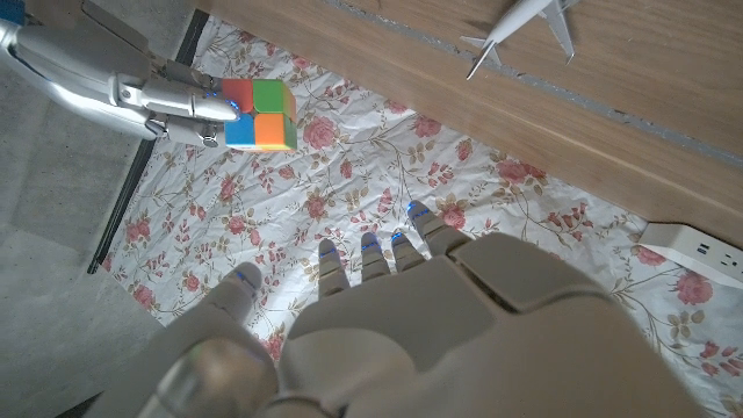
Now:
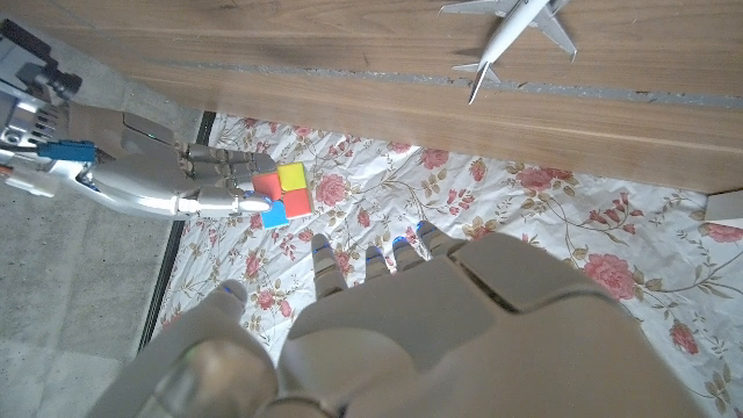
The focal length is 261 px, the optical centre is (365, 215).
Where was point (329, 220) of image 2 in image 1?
[312, 162]
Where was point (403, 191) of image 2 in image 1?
[390, 152]
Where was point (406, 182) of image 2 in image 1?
[395, 145]
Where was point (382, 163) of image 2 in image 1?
[376, 118]
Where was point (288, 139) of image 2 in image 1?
[284, 68]
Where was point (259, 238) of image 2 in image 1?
[238, 164]
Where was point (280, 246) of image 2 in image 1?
[258, 177]
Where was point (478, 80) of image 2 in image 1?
[481, 57]
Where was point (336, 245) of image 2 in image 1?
[314, 189]
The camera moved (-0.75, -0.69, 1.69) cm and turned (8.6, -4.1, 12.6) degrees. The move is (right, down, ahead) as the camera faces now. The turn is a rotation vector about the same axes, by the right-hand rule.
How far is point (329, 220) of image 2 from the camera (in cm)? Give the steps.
In image 1: (312, 162)
Lens distortion: small
With the camera's turn undone = (312, 162) rotated by (-8.6, 4.1, -12.6) degrees = (326, 212)
Parallax in y = 212 - 220 = -8 px, too small to triangulate
Depth ~ 68.0 cm
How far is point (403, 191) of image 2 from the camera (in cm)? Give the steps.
In image 1: (390, 152)
Lens distortion: small
With the camera's turn undone = (390, 152) rotated by (-8.6, 4.1, -12.6) degrees = (398, 186)
Parallax in x = 398 - 403 = -5 px, too small to triangulate
Depth ~ 61.3 cm
